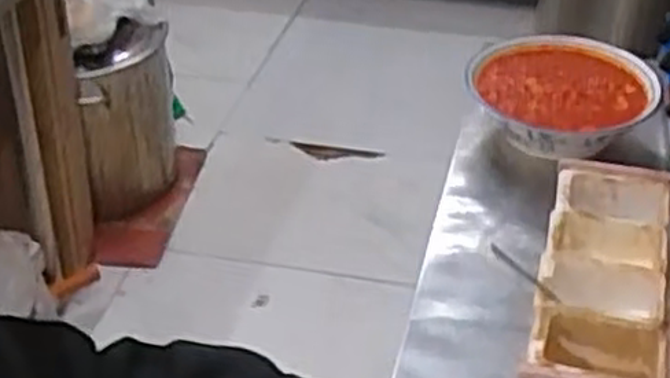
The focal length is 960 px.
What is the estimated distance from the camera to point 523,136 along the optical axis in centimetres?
107.3

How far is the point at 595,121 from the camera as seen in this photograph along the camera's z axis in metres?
1.044

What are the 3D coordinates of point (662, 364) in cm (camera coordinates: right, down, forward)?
(26.6, 14.2, 76.6)

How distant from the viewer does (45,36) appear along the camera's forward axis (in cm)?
175.2

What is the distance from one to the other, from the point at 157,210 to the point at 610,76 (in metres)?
1.342

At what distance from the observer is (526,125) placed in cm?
105.4

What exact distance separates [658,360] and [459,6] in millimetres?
2202

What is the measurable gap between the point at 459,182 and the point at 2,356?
76.8 centimetres

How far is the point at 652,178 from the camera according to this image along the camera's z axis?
0.951m

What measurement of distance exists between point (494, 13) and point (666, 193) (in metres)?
1.953

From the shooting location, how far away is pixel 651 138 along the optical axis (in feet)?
3.443

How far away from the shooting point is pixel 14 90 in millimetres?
1757

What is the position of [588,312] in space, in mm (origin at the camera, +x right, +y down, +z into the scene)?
(217, 105, 807)

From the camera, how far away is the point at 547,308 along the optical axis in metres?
0.801

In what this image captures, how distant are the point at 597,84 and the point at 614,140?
0.088 metres

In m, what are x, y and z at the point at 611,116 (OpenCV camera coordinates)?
(0.306, -0.080, 1.039)

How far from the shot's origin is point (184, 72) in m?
2.757
